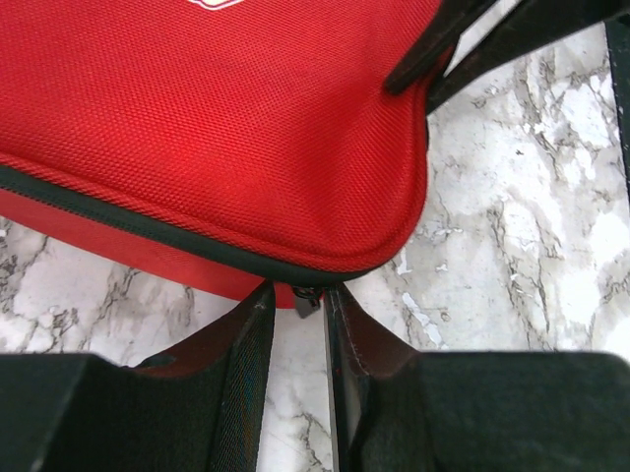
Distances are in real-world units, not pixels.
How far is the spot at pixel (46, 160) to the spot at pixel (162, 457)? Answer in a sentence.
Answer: It comes to 10.9 cm.
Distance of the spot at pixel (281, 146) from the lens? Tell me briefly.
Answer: Estimated at 13.8 cm.
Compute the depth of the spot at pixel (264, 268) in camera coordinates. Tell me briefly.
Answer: Maybe 12.6 cm.
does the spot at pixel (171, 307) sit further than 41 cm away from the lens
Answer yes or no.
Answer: No.
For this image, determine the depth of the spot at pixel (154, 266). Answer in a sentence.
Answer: It's about 19.4 cm away.
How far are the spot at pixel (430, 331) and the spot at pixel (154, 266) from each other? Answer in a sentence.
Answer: My estimate is 15.8 cm.
